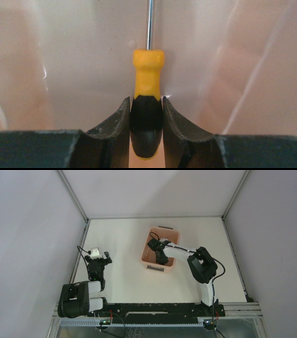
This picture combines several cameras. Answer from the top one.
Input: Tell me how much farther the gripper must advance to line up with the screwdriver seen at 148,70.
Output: Estimated 0.8 centimetres.
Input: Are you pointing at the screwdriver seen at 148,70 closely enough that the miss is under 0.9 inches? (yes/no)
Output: no
